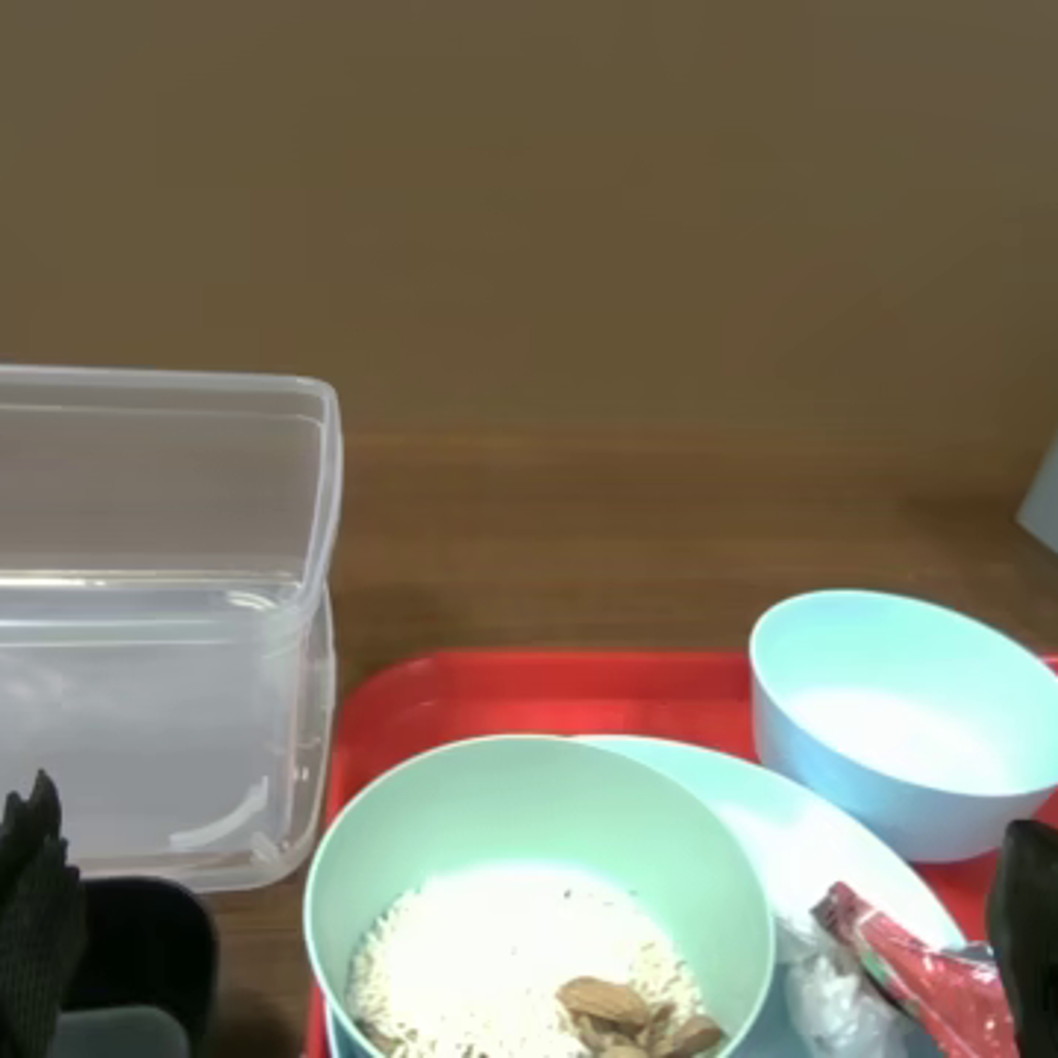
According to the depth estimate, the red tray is 15.1 inches from the camera.
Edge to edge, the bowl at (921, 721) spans 4.6 inches.
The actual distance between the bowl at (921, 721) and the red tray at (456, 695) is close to 7.6 inches.
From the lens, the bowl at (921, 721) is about 15.6 inches away.
